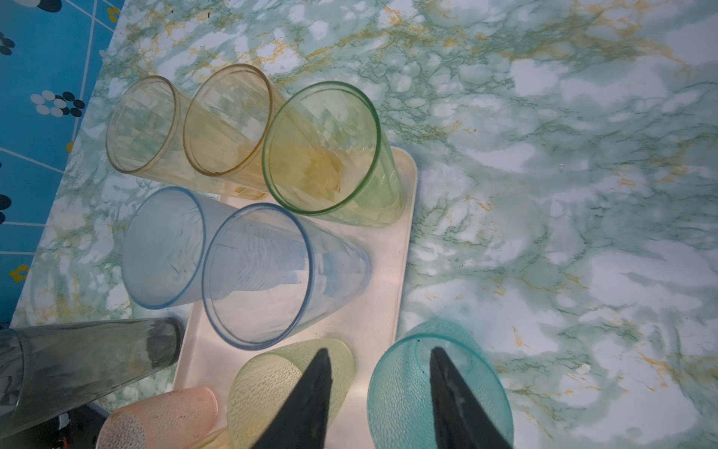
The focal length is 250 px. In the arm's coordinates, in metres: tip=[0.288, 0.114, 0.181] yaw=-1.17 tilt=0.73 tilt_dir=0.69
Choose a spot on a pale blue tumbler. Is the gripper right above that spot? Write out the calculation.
Pale blue tumbler: at (400, 409)
Where the gripper would land: (406, 324)
Error right in the picture ≈ 0.000 m
Error up in the picture ≈ -0.039 m
Picture right, in the arm's axes = (cos(yaw), sin(yaw)) = (cos(-1.17), sin(-1.17)) = (0.390, -0.921)
Picture up, in the arm's axes = (-sin(yaw), cos(yaw)) = (0.921, 0.390)
Move = error right * picture right + error up * picture up = 0.000 * (0.390, -0.921) + (-0.039) * (0.921, 0.390) = (-0.036, -0.015) m
Goal = tip + move = (0.288, 0.114) + (-0.036, -0.015) = (0.252, 0.099) m
Length of the move = sqrt((-0.036)^2 + (-0.015)^2) = 0.039 m
Lined up (within 0.02 m)? 0.039 >= 0.02, so no
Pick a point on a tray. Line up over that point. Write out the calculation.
Tray: at (362, 323)
Where the gripper would land: (406, 324)
Error right in the picture ≈ -0.056 m
Error up in the picture ≈ -0.012 m
Picture right, in the arm's axes = (cos(yaw), sin(yaw)) = (cos(-1.17), sin(-1.17)) = (0.390, -0.921)
Picture up, in the arm's axes = (-sin(yaw), cos(yaw)) = (0.921, 0.390)
Move = error right * picture right + error up * picture up = -0.056 * (0.390, -0.921) + (-0.012) * (0.921, 0.390) = (-0.033, 0.047) m
Goal = tip + move = (0.288, 0.114) + (-0.033, 0.047) = (0.255, 0.161) m
Length of the move = sqrt((-0.033)^2 + 0.047^2) = 0.057 m
Already lined up (within 0.02 m)? 0.057 >= 0.02, so no
